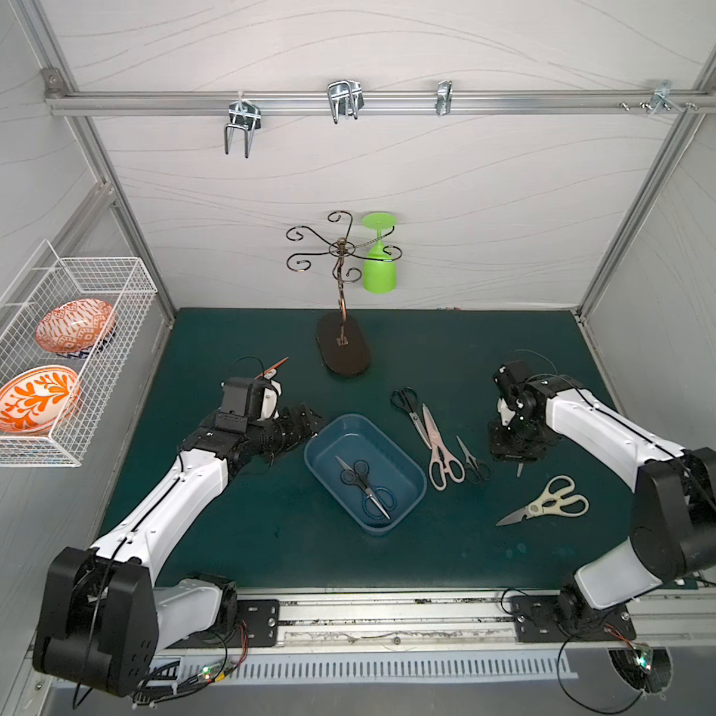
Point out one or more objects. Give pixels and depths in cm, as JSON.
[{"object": "black scissors large", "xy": [370, 495], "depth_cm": 88.3}, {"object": "blue handled scissors", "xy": [378, 503], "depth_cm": 87.1}, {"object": "cream handled kitchen scissors", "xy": [515, 517], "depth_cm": 88.1}, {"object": "white wire basket", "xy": [37, 385], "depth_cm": 64.9}, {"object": "red patterned bowl", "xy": [72, 329], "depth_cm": 73.9}, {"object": "orange floral bowl", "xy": [33, 400], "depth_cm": 64.5}]
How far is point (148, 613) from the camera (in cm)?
42.6
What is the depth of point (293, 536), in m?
0.853
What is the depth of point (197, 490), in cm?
53.4
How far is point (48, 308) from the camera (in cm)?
73.9
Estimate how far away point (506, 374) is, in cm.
76.2
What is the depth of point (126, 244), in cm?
105.1
